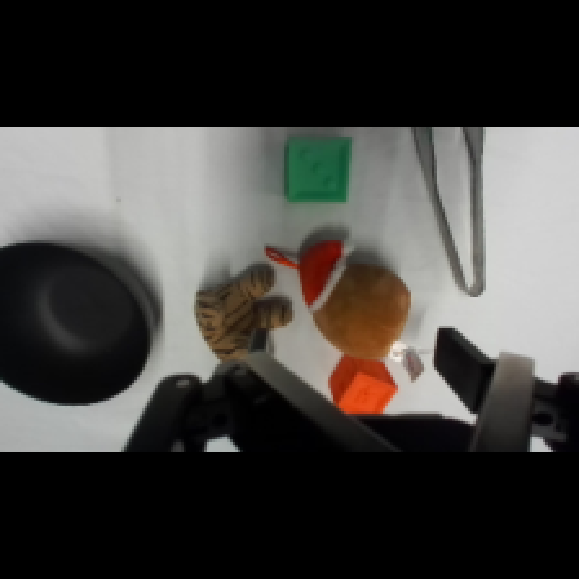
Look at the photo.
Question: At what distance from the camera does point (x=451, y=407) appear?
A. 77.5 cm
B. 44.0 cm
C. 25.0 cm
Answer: B. 44.0 cm

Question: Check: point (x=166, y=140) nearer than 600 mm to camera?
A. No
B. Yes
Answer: B. Yes

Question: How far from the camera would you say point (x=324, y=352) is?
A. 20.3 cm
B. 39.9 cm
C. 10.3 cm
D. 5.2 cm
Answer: B. 39.9 cm

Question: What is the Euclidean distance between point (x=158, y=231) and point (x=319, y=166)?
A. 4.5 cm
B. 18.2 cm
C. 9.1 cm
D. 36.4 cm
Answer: B. 18.2 cm

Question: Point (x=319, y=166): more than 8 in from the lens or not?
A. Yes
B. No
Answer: A. Yes

